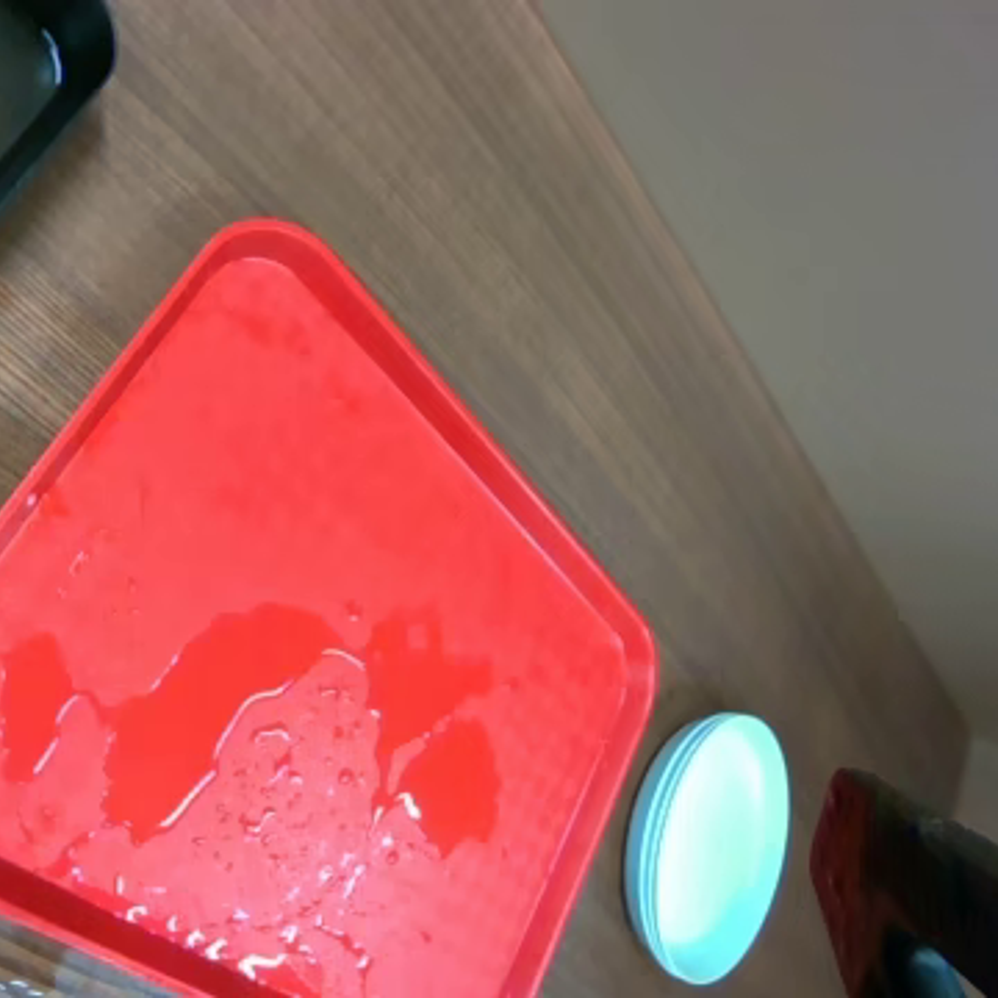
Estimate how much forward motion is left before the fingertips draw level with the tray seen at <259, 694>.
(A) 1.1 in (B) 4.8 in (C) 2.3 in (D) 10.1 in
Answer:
(D) 10.1 in
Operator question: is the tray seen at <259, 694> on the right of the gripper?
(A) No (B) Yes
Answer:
(A) No
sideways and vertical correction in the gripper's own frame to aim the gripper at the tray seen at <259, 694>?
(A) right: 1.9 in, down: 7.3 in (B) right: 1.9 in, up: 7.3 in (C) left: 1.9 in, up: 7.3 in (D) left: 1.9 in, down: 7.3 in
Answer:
(D) left: 1.9 in, down: 7.3 in
